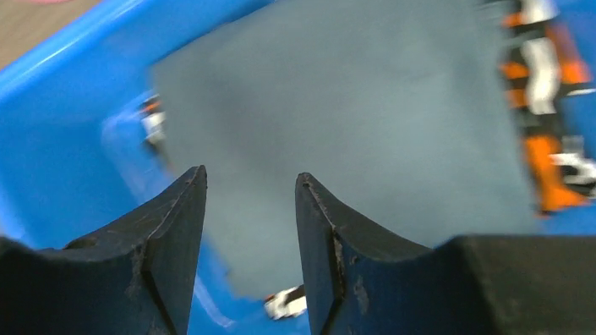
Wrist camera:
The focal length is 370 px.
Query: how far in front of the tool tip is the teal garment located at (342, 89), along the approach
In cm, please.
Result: 11.3 centimetres
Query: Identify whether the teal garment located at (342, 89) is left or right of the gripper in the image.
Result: right
